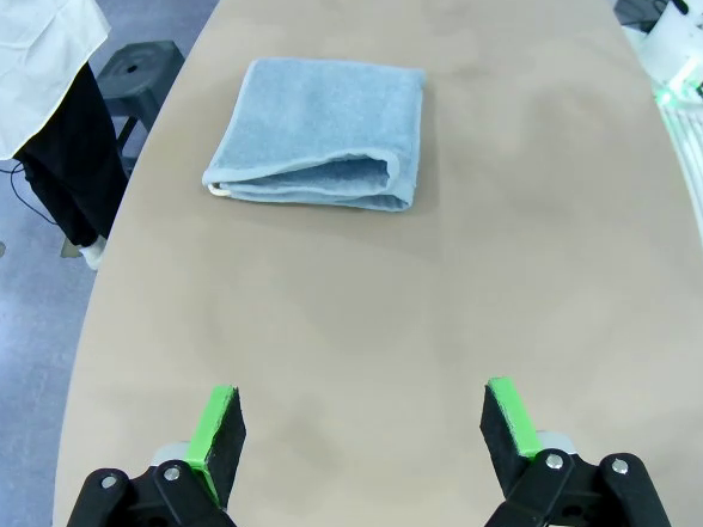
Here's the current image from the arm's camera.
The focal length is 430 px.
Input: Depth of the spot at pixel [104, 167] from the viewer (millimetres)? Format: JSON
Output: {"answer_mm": 857}
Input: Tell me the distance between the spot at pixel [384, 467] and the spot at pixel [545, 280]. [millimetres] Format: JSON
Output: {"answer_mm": 201}
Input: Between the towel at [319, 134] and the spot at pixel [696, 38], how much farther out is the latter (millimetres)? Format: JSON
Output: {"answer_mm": 100}
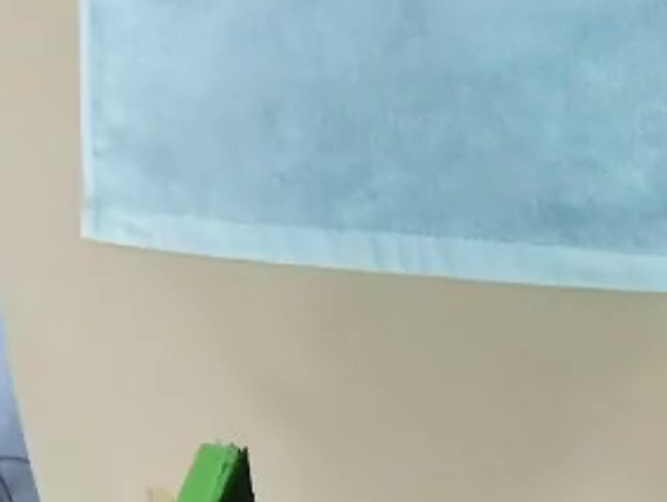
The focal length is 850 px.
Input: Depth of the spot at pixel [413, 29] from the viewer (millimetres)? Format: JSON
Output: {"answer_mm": 334}
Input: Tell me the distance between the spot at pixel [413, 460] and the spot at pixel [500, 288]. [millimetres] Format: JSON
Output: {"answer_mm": 97}
